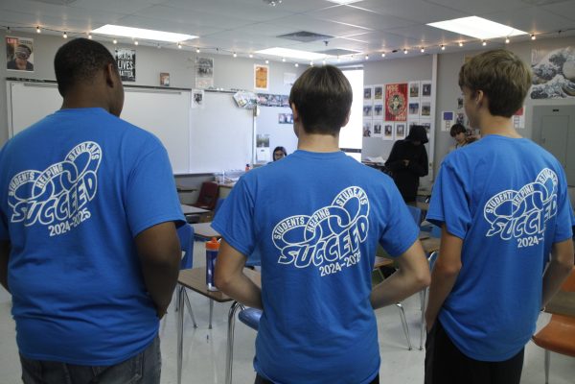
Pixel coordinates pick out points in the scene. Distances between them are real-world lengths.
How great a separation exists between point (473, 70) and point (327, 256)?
72 centimetres

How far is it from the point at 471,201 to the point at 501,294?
11.0 inches

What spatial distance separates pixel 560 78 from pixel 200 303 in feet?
16.3

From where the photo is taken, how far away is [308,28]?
5.54 meters

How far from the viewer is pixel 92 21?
539cm

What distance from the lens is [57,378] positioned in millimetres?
1203

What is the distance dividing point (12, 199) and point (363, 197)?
33.9 inches

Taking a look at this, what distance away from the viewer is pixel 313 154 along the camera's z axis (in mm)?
1165

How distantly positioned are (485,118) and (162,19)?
4.56m

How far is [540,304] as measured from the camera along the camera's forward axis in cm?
157

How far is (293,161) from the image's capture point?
1.15 m

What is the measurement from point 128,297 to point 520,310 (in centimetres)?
109

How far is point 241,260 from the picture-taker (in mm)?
1205

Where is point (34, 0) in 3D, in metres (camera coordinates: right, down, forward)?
(-2.31, -1.74, 4.51)

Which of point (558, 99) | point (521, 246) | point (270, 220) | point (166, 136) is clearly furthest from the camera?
point (166, 136)

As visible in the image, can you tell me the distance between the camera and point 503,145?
1375 mm

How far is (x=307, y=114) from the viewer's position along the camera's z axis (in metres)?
1.18

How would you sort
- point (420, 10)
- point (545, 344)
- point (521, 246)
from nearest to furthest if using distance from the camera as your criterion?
1. point (521, 246)
2. point (545, 344)
3. point (420, 10)

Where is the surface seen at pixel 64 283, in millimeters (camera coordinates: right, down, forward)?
(-525, 216, 1167)

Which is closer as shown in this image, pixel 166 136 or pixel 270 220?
pixel 270 220

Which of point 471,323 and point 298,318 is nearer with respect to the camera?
point 298,318

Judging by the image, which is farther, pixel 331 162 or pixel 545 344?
pixel 545 344

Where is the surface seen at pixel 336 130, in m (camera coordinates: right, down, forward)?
(0.12, -0.15, 1.21)
